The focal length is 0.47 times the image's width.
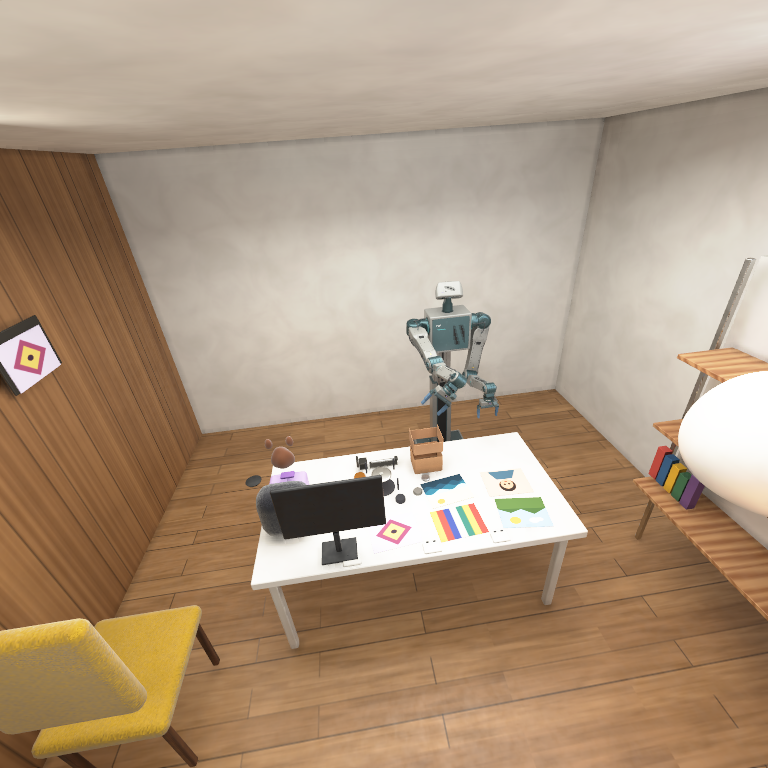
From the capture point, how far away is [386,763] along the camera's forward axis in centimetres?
178.2

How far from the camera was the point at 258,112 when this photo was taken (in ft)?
5.014

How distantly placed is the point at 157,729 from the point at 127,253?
3.200 meters

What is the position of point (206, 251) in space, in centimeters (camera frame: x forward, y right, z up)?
(328.3, -154.0, 115.0)

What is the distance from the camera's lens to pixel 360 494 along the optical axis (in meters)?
1.730

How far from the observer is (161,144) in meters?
2.530

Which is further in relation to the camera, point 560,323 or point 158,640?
point 560,323

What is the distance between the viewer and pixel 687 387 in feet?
8.840

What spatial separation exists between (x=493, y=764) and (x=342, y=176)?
3.841 metres

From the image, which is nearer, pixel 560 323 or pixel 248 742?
pixel 248 742

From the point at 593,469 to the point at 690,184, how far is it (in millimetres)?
2231

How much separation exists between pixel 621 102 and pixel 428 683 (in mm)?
3428

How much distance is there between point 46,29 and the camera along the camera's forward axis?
0.585 m

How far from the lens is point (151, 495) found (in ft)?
10.050

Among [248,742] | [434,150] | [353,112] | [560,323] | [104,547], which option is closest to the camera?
[353,112]

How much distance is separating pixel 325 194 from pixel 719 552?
3510 mm

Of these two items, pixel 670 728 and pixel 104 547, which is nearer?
pixel 670 728

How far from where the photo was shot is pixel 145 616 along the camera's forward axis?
6.224 ft

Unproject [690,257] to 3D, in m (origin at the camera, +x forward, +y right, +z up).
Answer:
(2.549, 2.065, 0.852)

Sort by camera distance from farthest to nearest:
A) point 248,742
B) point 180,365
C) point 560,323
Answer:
point 560,323
point 180,365
point 248,742

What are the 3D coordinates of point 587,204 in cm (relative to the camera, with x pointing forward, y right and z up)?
(349.3, 187.8, 165.7)

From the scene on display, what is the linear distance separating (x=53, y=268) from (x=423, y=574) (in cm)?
305.8

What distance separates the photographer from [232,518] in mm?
3120
